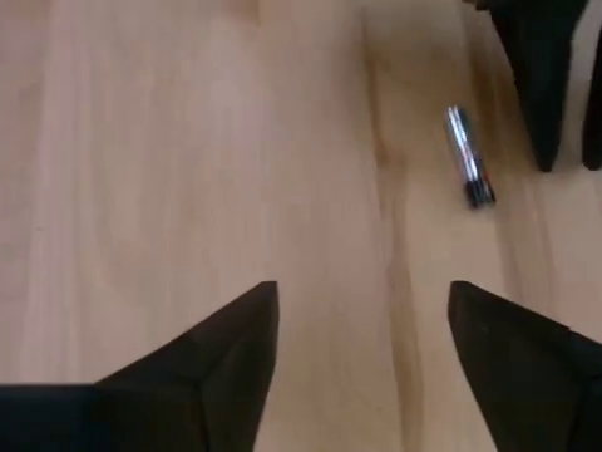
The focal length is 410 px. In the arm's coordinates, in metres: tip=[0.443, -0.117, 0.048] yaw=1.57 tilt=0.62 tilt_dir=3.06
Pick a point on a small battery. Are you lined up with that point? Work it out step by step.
Small battery: pixel (477, 186)
Where the gripper would land, going straight down: (352, 315)
Gap right in the image ~ 0.055 m
Gap up in the image ~ 0.055 m
Image right, in the arm's axes = (cos(yaw), sin(yaw)) = (cos(1.57), sin(1.57)) = (0.001, 1.000)
Image up, in the arm's axes = (-sin(yaw), cos(yaw)) = (-1.000, 0.001)
Move = gap right * image right + gap up * image up = 0.055 * (0.001, 1.000) + 0.055 * (-1.000, 0.001) = (-0.055, 0.055) m
Target = tip + move = (0.443, -0.117) + (-0.055, 0.055) = (0.388, -0.062) m
Length of the move = sqrt((-0.055)**2 + 0.055**2) = 0.078 m
Lined up (within 0.02 m)? 0.078 >= 0.02, so no
